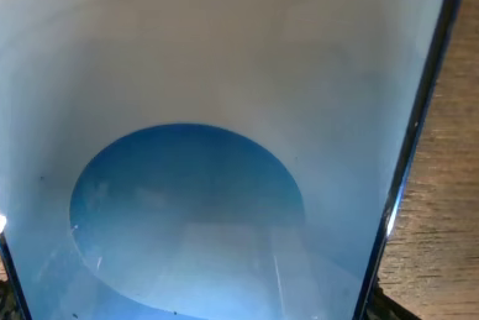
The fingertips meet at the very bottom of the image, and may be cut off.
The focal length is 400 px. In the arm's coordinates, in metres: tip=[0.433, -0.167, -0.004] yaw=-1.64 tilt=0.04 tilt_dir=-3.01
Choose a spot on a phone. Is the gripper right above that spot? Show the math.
Phone: at (189, 79)
Where the gripper would land: (195, 304)
Error right in the picture: about -0.001 m
Error up in the picture: about 0.057 m
Picture right, in the arm's axes = (cos(yaw), sin(yaw)) = (cos(-1.64), sin(-1.64)) = (-0.069, -0.998)
Picture up, in the arm's axes = (-sin(yaw), cos(yaw)) = (0.998, -0.069)
Move = error right * picture right + error up * picture up = -0.001 * (-0.069, -0.998) + 0.057 * (0.998, -0.069) = (0.057, -0.003) m
Goal = tip + move = (0.433, -0.167) + (0.057, -0.003) = (0.490, -0.170) m
Distance to move = sqrt(0.057^2 + (-0.003)^2) = 0.057 m
Lined up (within 0.02 m)? 0.057 >= 0.02, so no
